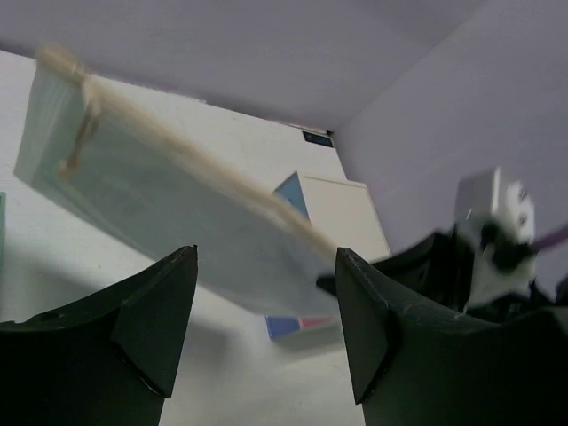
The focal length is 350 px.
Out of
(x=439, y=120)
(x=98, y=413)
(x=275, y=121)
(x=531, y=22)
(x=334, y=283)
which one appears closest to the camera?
(x=98, y=413)

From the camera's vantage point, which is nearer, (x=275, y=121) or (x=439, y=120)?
(x=439, y=120)

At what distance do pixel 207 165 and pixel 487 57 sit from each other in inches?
28.82

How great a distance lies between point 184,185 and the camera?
0.239 meters

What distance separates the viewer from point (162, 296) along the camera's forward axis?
0.108 meters

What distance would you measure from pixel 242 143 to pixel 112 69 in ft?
0.908

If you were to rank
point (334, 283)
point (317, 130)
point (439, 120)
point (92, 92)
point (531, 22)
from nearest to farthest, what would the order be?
point (92, 92)
point (334, 283)
point (531, 22)
point (439, 120)
point (317, 130)

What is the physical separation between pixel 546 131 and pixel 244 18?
0.577 m

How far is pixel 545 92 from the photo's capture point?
62.8cm

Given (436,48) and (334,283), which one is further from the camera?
(436,48)

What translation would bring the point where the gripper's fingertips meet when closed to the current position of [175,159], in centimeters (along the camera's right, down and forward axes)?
(-5.9, -5.3, 7.1)

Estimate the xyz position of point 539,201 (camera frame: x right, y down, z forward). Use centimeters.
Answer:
(48.1, -2.7, 63.2)

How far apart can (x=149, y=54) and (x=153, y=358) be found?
24.89 inches

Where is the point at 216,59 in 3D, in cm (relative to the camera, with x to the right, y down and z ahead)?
(-11.5, -29.8, 65.9)

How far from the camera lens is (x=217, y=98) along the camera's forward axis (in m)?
0.753

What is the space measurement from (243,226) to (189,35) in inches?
18.79

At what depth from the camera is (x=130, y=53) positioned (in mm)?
596

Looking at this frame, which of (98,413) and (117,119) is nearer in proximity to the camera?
(98,413)

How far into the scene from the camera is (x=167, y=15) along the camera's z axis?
0.552 m

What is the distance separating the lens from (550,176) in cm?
62.0

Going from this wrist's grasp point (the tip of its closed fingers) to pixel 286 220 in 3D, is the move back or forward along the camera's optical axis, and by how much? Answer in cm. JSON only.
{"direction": "forward", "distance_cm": 10.2}

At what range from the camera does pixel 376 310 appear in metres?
0.087

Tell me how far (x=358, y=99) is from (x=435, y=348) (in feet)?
3.008

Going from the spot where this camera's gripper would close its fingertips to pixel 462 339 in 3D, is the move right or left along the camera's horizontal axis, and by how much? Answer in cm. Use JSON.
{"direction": "right", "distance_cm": 3.1}

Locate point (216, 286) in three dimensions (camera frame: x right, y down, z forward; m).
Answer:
(-0.063, 0.073, 0.363)

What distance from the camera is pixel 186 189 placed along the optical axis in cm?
24.2

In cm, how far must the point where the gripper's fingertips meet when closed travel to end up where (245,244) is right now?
13.6
